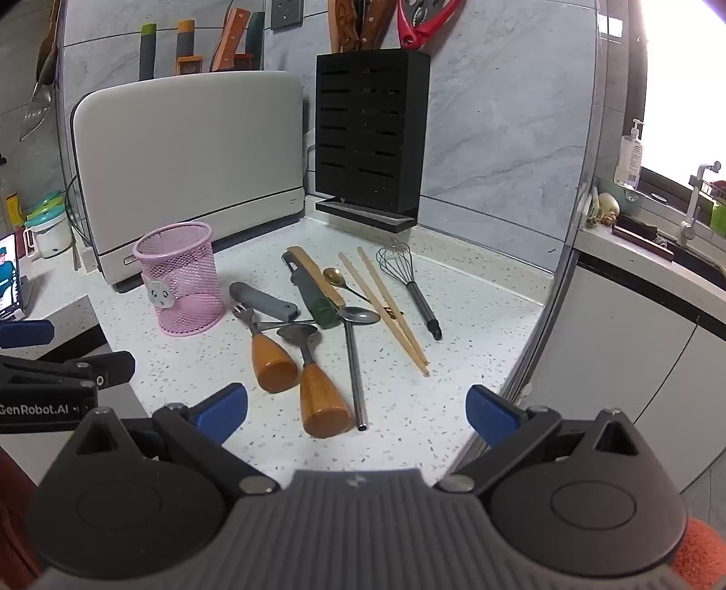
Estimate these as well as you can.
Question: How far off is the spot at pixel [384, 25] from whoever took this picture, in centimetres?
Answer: roughly 37.0 centimetres

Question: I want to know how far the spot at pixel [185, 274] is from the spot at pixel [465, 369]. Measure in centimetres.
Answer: roughly 28.3 centimetres

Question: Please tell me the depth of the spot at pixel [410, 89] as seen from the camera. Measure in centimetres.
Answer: roughly 36.1 centimetres

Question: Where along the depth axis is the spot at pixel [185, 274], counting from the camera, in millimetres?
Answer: roughly 300 millimetres

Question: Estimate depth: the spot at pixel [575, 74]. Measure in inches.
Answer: roughly 10.1 inches

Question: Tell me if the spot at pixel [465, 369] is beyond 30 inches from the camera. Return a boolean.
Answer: false

